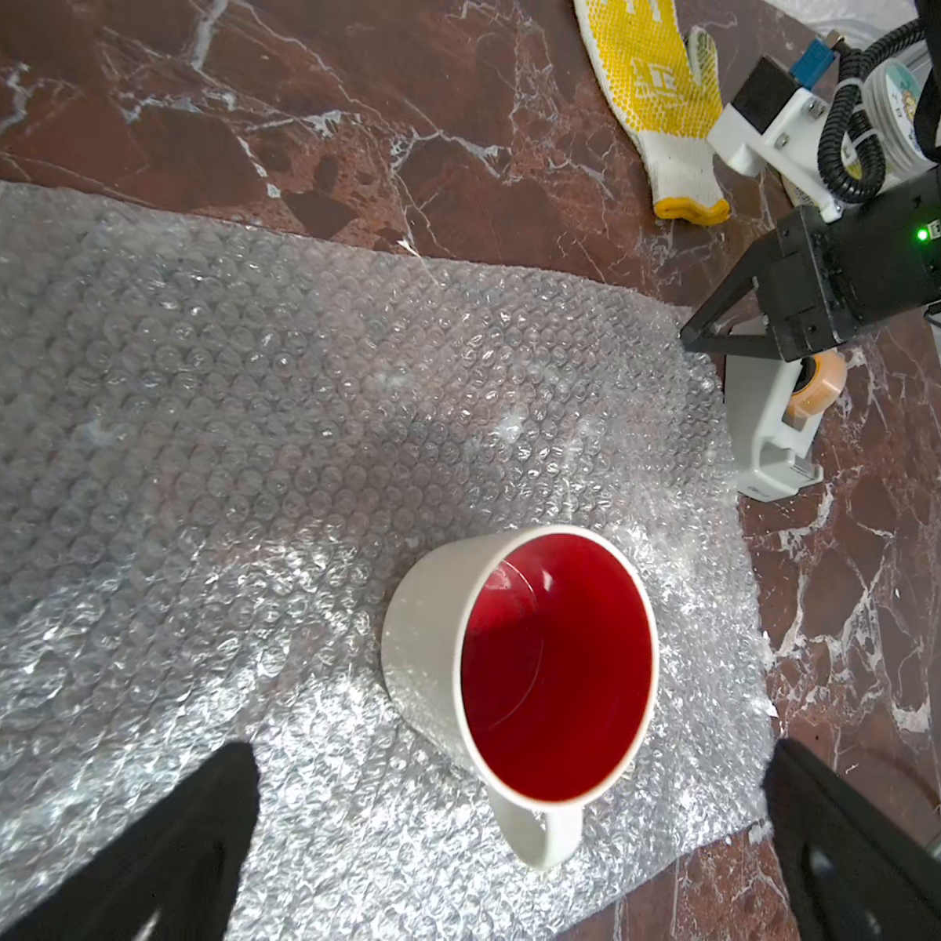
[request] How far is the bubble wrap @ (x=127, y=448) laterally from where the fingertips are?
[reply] Best guess: 0.140 m to the left.
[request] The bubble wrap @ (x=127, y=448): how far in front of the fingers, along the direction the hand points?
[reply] 0.113 m in the pointing direction.
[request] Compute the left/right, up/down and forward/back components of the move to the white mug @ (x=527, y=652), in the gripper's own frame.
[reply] Shift 0.009 m to the right, 0.099 m down and 0.125 m forward.
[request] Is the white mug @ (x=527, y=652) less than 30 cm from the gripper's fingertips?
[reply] Yes.
